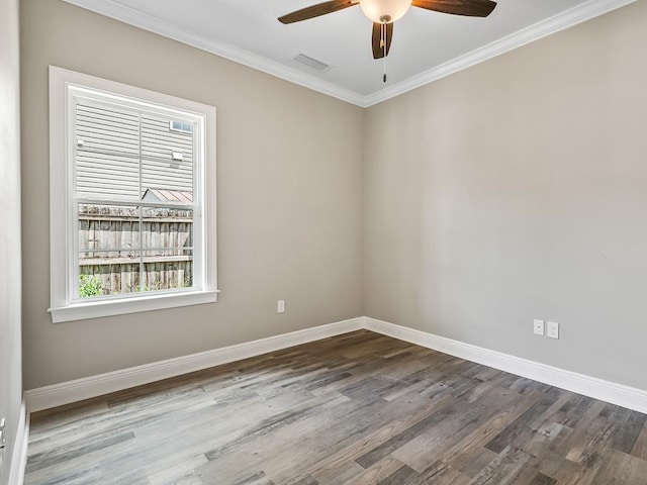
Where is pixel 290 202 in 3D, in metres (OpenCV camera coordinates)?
(-0.34, -0.41, 3.57)

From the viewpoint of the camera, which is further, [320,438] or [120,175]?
[120,175]

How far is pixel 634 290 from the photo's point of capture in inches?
92.0

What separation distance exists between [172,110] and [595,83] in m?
3.22

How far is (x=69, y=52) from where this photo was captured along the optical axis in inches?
93.7

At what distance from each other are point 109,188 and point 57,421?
5.24 feet

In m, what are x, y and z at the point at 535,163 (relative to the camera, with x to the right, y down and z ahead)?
(1.72, -0.64, 2.80)

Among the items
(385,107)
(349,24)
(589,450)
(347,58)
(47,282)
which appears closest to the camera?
(589,450)

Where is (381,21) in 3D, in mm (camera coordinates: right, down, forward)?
(320, -1215, 1903)

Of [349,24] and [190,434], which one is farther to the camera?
[349,24]

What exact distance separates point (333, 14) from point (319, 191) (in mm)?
1677

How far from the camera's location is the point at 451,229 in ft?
11.1

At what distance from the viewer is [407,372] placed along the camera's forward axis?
2959 millimetres

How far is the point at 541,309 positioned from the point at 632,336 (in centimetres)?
56

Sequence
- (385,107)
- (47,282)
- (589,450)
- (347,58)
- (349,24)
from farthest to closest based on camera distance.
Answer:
(385,107)
(347,58)
(349,24)
(47,282)
(589,450)

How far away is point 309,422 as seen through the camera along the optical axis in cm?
217

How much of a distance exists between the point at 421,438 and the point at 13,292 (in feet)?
7.46

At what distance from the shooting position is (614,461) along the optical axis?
5.92 feet

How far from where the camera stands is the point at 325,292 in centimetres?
392

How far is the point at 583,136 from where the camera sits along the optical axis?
255 cm

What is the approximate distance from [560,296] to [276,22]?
307 cm

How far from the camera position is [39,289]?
90.0 inches

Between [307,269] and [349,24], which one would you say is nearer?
[349,24]
